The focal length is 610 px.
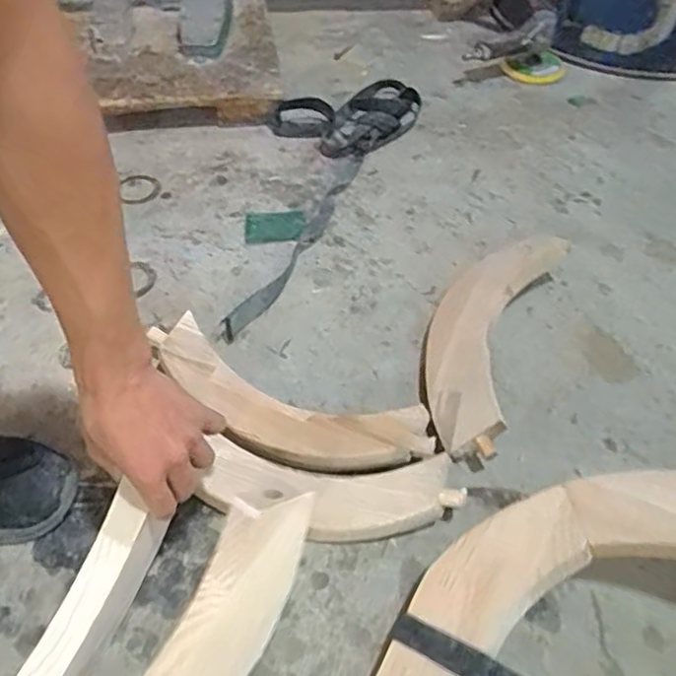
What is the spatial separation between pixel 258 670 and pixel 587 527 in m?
0.296

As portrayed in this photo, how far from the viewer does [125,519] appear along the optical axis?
484 millimetres

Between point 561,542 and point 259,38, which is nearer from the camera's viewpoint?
point 561,542

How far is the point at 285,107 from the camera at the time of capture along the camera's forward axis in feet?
3.340

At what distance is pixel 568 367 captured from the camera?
70.8cm

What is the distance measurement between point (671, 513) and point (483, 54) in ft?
2.889

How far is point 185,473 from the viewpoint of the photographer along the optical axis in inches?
18.77

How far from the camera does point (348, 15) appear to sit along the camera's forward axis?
1.310m

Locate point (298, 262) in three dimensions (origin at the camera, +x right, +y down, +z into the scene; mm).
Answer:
(-53, -100, 817)

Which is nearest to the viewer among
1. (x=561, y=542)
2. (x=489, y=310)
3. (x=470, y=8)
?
(x=561, y=542)

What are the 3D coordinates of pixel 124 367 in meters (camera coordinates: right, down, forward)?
(-0.150, 0.020, 0.431)

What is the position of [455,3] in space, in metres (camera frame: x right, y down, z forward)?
(0.253, -0.718, 1.319)

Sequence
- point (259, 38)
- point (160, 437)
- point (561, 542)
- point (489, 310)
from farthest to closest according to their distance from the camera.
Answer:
point (259, 38) > point (489, 310) > point (561, 542) > point (160, 437)

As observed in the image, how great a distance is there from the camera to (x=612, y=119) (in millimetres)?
1028

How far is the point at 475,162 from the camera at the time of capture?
983 mm

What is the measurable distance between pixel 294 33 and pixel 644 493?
1104 mm

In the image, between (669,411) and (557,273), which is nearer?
(669,411)

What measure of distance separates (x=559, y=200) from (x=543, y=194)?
0.025 meters

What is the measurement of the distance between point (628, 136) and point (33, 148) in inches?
37.80

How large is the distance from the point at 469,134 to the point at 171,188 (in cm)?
49.2

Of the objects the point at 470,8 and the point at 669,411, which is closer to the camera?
the point at 669,411

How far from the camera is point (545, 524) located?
50.8cm

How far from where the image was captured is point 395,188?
922mm
